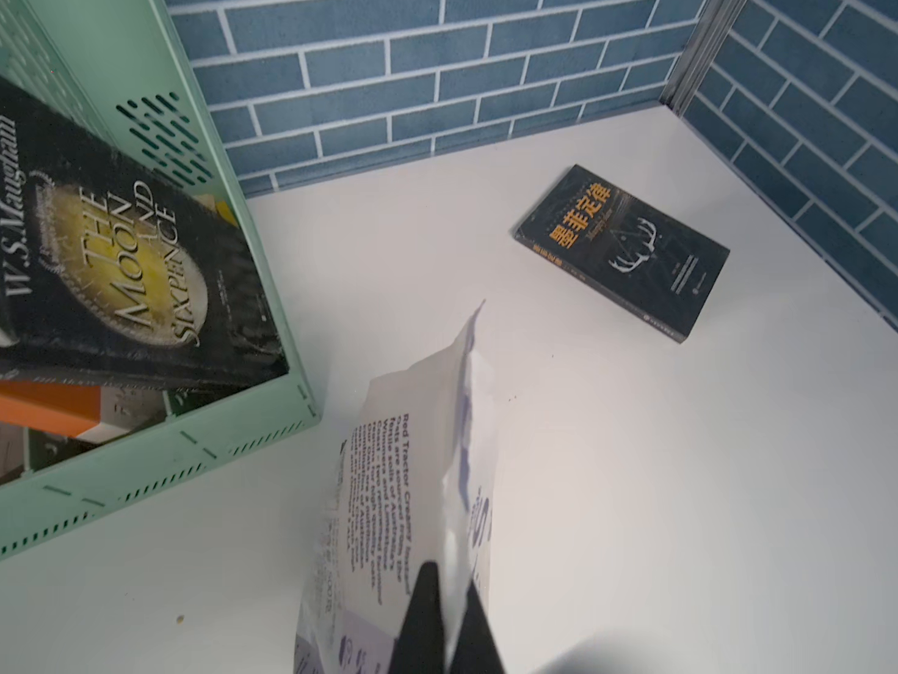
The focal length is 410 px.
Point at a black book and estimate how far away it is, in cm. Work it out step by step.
Pixel: (625, 247)
Edges: (545, 196), (706, 298)
Size in pixels = sqrt((706 - 545)^2 + (298 - 196)^2) = 191 px
Real size ≈ 20.7 cm
Depth = focal length * real size / size in pixels = 410 * 20.7 / 191 = 44.4 cm
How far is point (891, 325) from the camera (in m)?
0.507
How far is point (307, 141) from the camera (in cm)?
47.9
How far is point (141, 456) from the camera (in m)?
0.274
